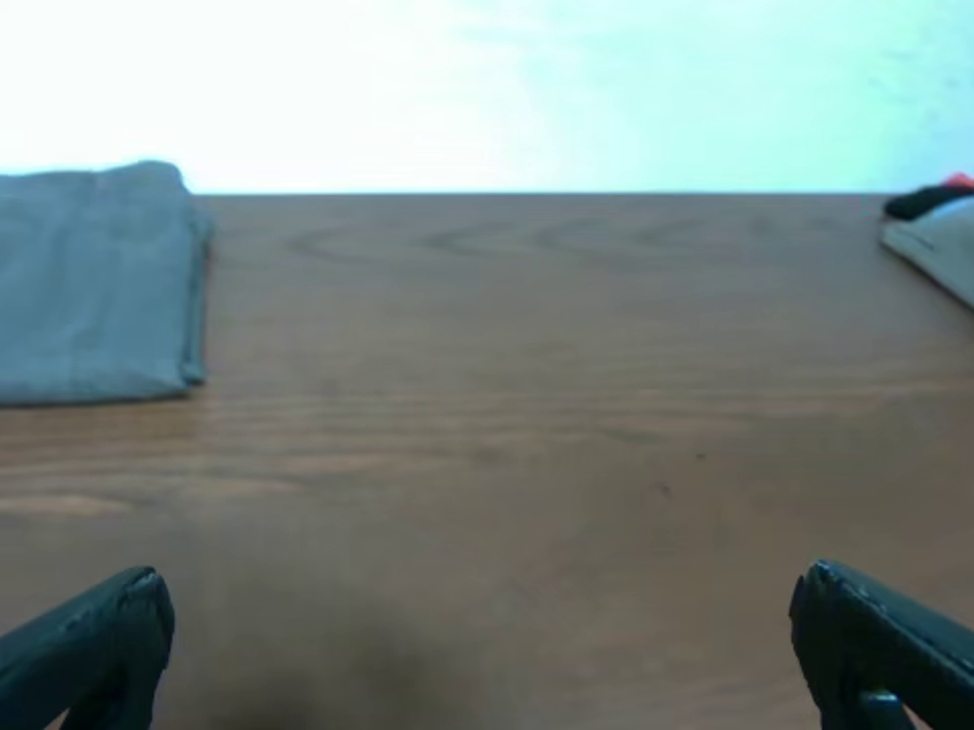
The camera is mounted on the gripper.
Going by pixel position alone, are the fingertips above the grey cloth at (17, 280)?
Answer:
No.
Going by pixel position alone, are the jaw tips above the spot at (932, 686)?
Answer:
Yes.
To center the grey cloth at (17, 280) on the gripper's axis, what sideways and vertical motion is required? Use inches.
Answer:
You'd move 10.3 inches left and 1.8 inches down.
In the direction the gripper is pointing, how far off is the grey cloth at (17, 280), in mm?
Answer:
Roughly 277 millimeters.
